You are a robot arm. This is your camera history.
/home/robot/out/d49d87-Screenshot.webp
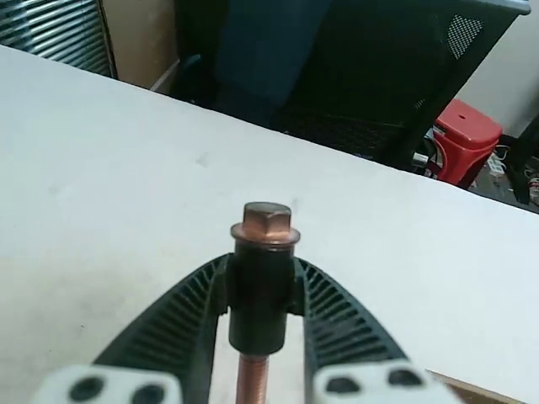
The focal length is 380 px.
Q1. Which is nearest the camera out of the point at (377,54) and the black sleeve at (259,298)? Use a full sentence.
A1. Of the point at (377,54) and the black sleeve at (259,298), nearest the camera position is the black sleeve at (259,298).

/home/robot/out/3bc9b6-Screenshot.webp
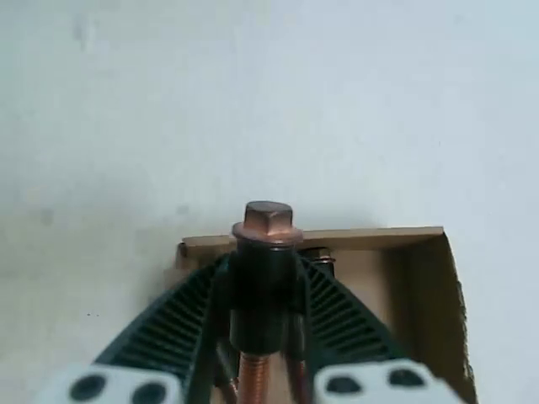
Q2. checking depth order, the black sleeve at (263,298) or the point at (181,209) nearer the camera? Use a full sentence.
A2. Between the black sleeve at (263,298) and the point at (181,209), the one that comes first in depth is the black sleeve at (263,298).

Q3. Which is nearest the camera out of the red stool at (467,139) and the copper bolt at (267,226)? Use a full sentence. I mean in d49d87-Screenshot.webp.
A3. In the comparison between the red stool at (467,139) and the copper bolt at (267,226), the closer to the camera is the copper bolt.

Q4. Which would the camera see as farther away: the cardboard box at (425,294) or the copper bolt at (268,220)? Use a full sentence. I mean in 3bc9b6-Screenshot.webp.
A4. Between the copper bolt at (268,220) and the cardboard box at (425,294), the one that lies farther from the camera is the cardboard box.

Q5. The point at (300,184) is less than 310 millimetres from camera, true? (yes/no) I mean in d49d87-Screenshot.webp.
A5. no

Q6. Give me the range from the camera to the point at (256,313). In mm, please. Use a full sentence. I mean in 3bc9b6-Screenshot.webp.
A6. Measured from the camera, the point at (256,313) is 124 millimetres away.

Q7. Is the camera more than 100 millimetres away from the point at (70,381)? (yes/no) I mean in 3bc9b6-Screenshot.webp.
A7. no

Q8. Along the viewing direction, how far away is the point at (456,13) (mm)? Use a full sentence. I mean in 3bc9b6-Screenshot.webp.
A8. Along the camera's viewing axis, the point at (456,13) is 346 millimetres out.

